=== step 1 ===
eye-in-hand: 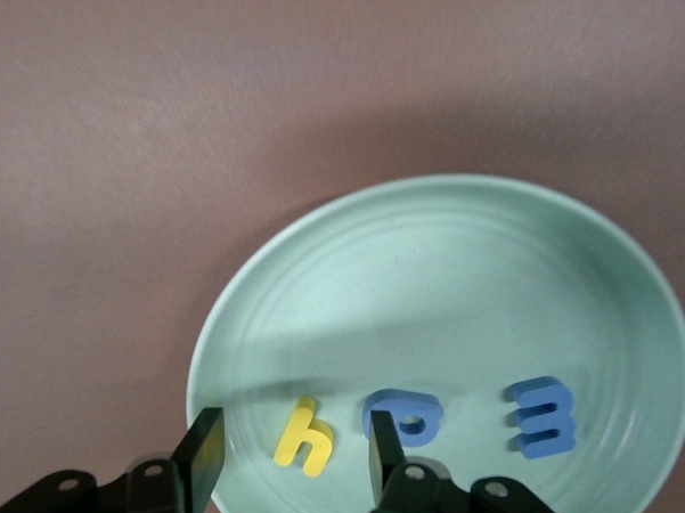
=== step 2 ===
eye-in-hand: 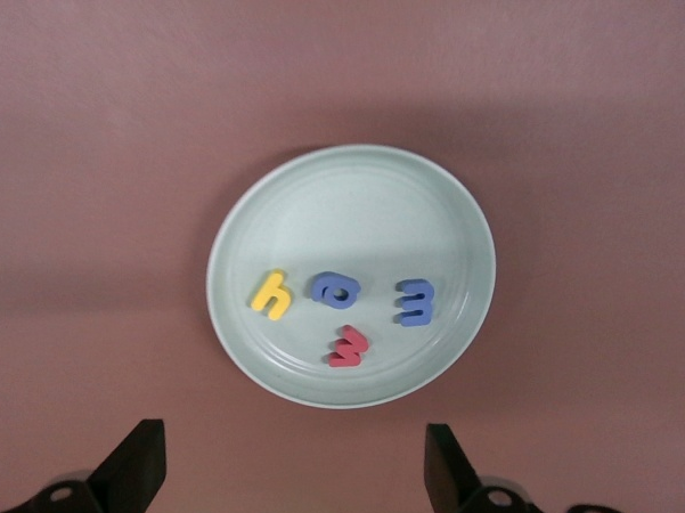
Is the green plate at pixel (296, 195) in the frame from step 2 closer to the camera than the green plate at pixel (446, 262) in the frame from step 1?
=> No.
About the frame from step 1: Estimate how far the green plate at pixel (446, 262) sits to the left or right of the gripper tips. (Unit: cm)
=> 6.0 right
